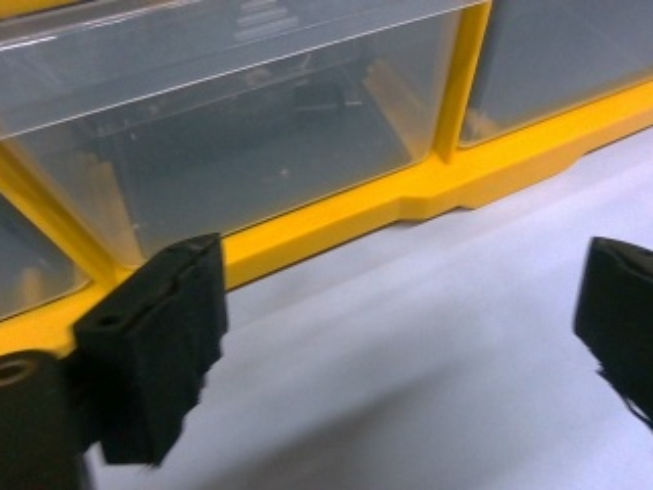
<question>camera to pixel x=445, y=258 distance pls</question>
<answer>16.9 cm.</answer>
<question>Which has the larger depth value, pixel x=498, y=190 or pixel x=39, y=54?</question>
<answer>Pixel x=498, y=190.</answer>
<question>Camera-to-pixel x=174, y=137 range?</question>
<answer>10.9 cm.</answer>
<question>what is distance of pixel x=229, y=415 to the camera</question>
<answer>14.4 cm.</answer>
<question>Pixel x=9, y=254 — depth?</question>
<answer>11.8 cm.</answer>
<question>how far is it pixel x=39, y=54 to pixel x=174, y=137</question>
<answer>3.3 cm.</answer>
<question>What's the camera's distance to pixel x=90, y=350?</question>
<answer>6.7 cm.</answer>
<question>Please estimate how far pixel x=498, y=190 lies from pixel x=90, y=350.</question>
<answer>15.3 cm.</answer>
